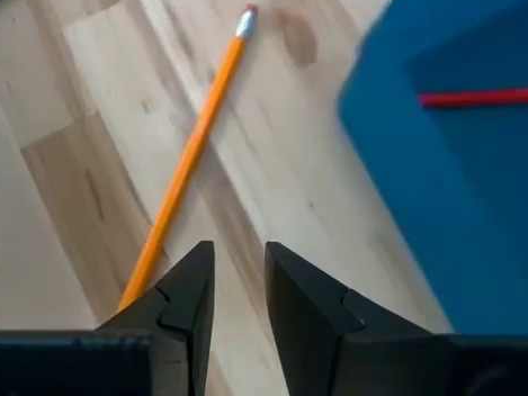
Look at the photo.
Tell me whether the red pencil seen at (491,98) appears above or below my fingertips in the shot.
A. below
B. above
B.
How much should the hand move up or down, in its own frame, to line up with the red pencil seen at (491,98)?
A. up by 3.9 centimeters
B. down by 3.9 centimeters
A.
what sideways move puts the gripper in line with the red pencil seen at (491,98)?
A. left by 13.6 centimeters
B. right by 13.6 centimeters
B.
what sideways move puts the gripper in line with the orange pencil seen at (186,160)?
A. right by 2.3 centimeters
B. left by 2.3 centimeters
B.
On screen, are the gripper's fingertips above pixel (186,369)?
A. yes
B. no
A.
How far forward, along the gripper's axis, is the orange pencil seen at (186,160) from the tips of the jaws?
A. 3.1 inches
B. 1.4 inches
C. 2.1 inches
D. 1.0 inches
A.
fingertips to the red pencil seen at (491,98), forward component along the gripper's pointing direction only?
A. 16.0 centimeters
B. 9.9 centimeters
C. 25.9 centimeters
B.
